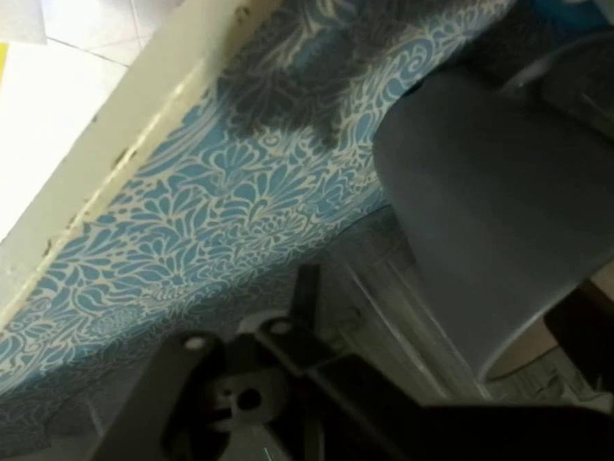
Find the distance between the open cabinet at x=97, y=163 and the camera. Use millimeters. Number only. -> 154
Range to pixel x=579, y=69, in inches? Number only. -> 10.7
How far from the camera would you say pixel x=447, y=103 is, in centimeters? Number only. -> 18.5
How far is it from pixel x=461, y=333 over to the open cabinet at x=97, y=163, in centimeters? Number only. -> 12.7
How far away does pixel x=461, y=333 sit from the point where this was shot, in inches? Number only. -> 6.6
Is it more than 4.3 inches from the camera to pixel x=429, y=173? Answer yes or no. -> yes
